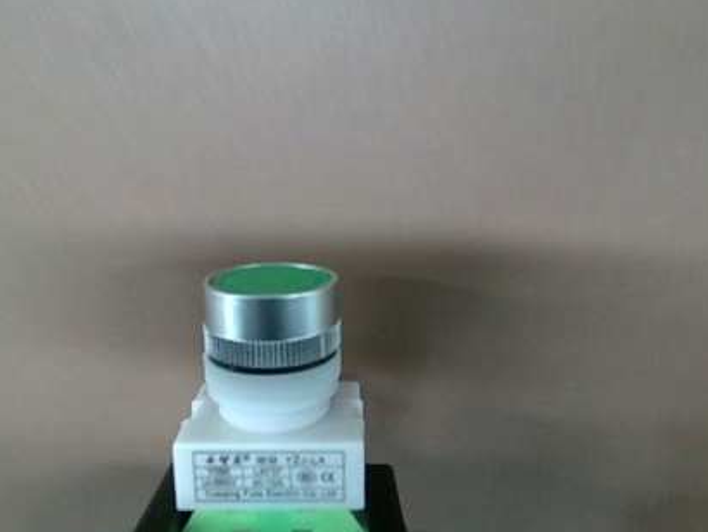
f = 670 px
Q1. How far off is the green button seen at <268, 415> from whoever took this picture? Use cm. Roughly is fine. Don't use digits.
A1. Thirteen centimetres.

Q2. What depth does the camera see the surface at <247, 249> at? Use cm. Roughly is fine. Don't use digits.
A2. Seventeen centimetres.

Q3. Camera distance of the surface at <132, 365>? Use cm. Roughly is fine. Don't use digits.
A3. Seventeen centimetres.

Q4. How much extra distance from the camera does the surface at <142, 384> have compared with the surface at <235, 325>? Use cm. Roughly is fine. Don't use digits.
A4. Five centimetres.

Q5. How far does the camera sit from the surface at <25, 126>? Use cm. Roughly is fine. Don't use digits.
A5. Sixteen centimetres.

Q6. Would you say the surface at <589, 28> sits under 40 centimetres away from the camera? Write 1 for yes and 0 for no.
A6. 1

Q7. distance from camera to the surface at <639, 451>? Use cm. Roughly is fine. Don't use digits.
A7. Eighteen centimetres.

